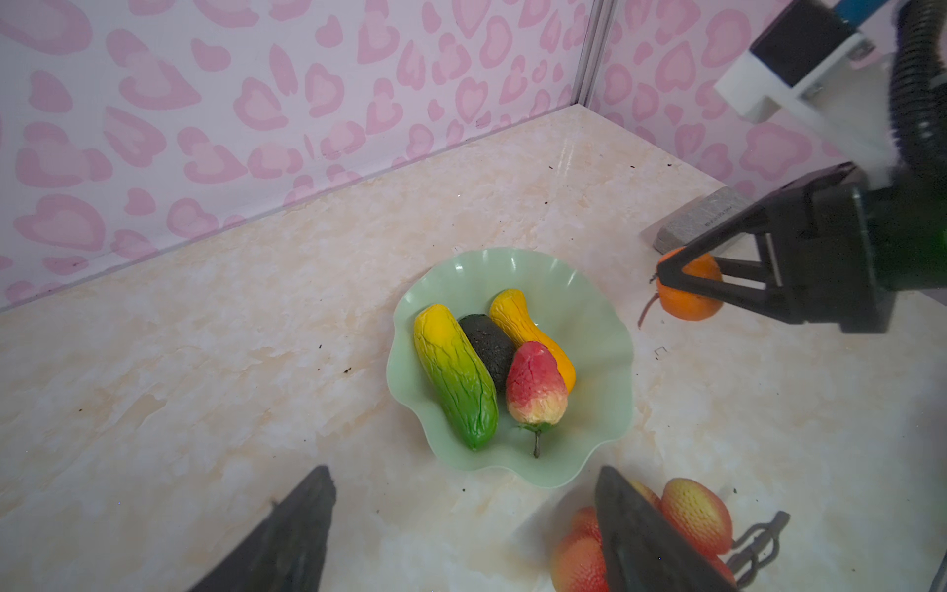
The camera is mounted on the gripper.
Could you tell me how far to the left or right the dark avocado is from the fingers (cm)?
Right: 3.4 cm.
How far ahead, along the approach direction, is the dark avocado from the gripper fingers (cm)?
About 19.8 cm.
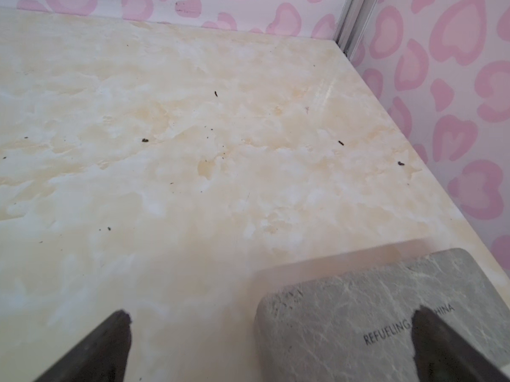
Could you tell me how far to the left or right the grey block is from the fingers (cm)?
Right: 3.5 cm.
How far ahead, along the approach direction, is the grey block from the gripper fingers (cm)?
About 3.8 cm.
